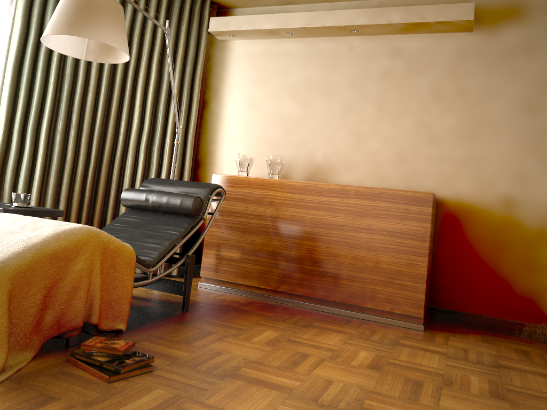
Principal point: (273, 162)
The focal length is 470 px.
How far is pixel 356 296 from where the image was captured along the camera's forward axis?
3.22 meters

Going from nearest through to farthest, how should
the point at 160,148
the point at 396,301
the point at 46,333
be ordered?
the point at 46,333
the point at 396,301
the point at 160,148

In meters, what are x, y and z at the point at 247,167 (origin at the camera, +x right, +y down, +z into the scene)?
(-0.21, 0.04, 3.79)

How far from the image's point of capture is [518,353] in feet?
9.06

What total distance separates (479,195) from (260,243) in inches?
64.4

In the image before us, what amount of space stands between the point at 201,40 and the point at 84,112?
1191mm

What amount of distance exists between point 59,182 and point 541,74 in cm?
372

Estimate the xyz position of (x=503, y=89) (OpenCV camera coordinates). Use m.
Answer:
(1.68, -0.53, 3.45)

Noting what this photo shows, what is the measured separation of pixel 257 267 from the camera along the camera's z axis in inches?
138

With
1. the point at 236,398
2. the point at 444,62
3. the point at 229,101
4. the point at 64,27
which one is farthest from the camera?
the point at 229,101

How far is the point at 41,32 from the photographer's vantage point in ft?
12.3

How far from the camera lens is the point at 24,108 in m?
3.61

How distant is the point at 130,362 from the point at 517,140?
9.60ft

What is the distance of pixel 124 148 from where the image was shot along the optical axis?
4.01 m

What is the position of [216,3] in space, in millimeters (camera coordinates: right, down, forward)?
(-526, -1459, 4324)

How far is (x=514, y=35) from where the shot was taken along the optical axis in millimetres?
3463

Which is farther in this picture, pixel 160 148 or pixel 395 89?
pixel 160 148

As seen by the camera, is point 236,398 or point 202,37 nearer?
point 236,398

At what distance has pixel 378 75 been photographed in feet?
12.5

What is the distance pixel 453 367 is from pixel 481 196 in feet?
4.76

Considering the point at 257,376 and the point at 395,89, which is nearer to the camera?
the point at 257,376

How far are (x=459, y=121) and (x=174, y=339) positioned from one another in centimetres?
253

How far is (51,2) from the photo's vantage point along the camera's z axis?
3714 millimetres
